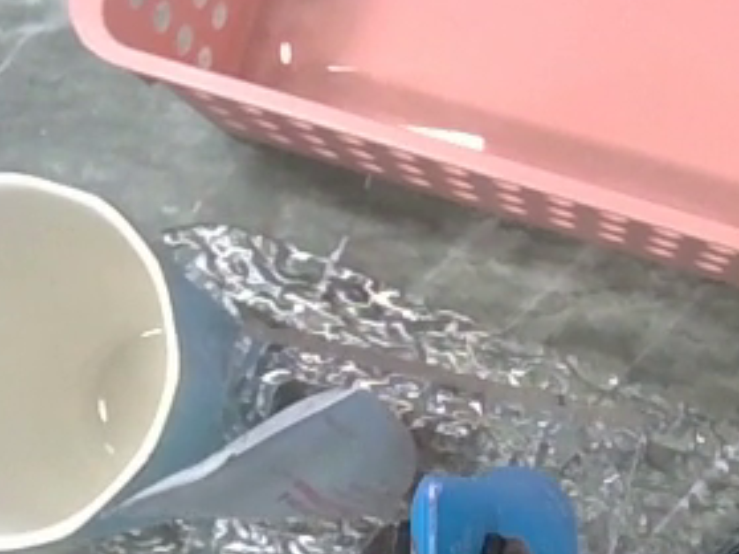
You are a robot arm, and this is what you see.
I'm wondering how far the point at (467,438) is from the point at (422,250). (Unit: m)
The distance is about 0.061m.
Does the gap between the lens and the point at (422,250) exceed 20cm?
Yes
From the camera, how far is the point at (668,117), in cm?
35.9cm.
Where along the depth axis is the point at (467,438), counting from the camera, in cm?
Close to 35.2cm.
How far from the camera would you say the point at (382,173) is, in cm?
Somewhere near 35.6cm.
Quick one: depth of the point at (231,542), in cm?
Maybe 35.9cm.
